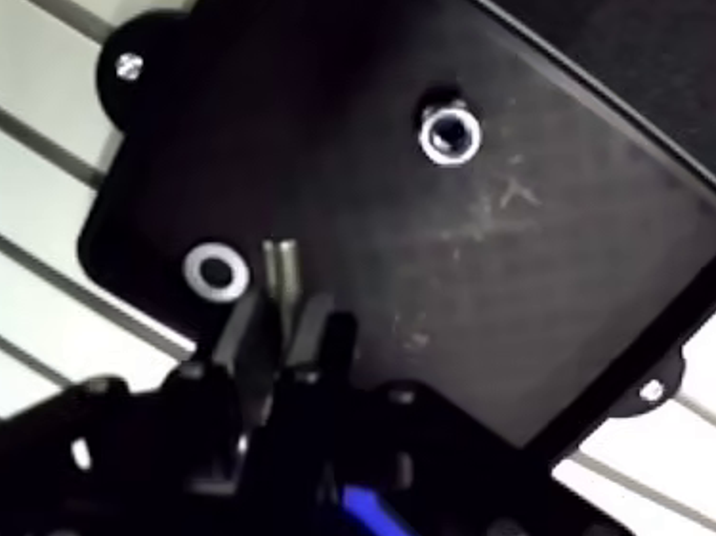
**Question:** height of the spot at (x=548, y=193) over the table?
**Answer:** 0.0 cm

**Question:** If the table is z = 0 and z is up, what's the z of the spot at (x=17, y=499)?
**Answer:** 15.1 cm

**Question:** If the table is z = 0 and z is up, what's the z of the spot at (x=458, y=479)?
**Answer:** 14.5 cm

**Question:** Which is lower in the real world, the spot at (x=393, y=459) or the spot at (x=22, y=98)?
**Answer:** The spot at (x=22, y=98)

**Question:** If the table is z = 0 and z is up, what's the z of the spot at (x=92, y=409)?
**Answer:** 13.1 cm

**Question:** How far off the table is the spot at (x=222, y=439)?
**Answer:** 12.7 cm

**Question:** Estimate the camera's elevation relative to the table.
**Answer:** 22.4 cm

